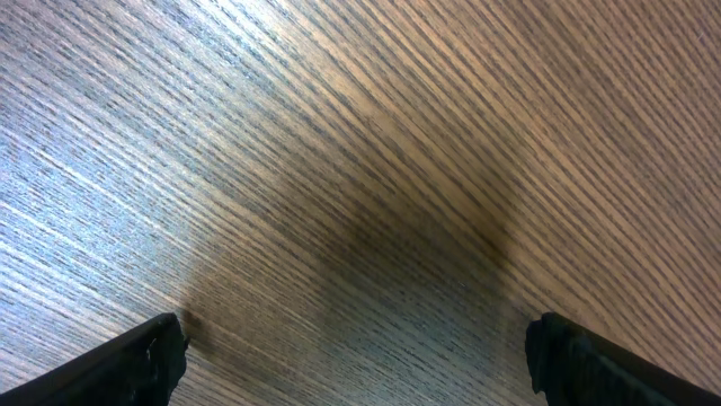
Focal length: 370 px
**Question:** The spot at pixel x=371, y=265 is less than 4 cm from camera, true?
**Answer:** no

**Question:** Is it the spot at pixel x=159, y=76 or the spot at pixel x=634, y=209 that's closer to the camera? Answer in a sentence.
**Answer:** When the spot at pixel x=159, y=76 and the spot at pixel x=634, y=209 are compared by distance to the camera, the closer is the spot at pixel x=159, y=76.

**Question:** Depth estimate for the spot at pixel x=653, y=140, please. Use centimetres. Answer in a sentence.
**Answer:** Along the camera's viewing axis, the spot at pixel x=653, y=140 is 10.5 cm out.

